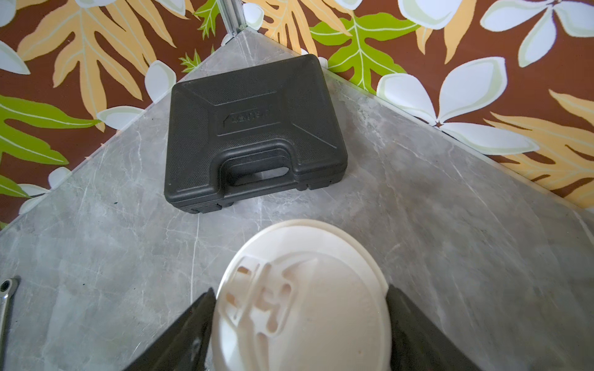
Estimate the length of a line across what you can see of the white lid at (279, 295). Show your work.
True span ≈ 7.6 cm
Edge pixels: (217, 295), (385, 295)
Span in pixels = 385 - 217 = 168 px
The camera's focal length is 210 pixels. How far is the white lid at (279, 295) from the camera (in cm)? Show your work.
Distance = focal length · true span / span in pixels = 210 · 7.6 / 168 = 9.5 cm
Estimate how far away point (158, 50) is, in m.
0.409
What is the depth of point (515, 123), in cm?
27.0
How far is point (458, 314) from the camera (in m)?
0.237
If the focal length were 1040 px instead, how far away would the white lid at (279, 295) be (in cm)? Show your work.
Distance = focal length · true span / span in pixels = 1040 · 7.6 / 168 = 47.0 cm
